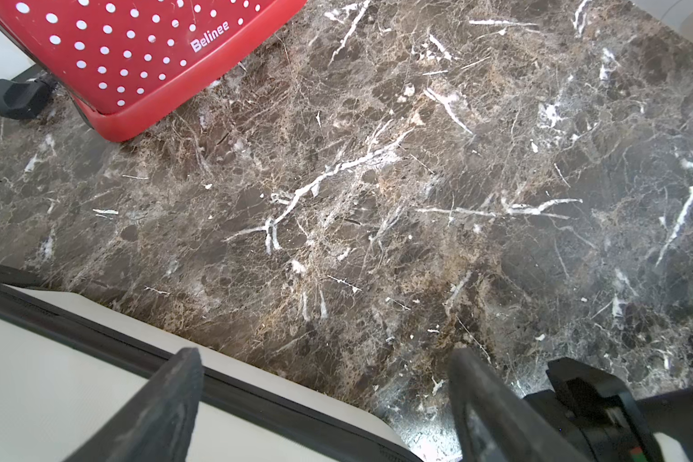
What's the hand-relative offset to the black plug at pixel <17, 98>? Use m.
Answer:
left 0.320 m, up 0.027 m and forward 0.261 m
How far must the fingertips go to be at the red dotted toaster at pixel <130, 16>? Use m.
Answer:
0.282 m
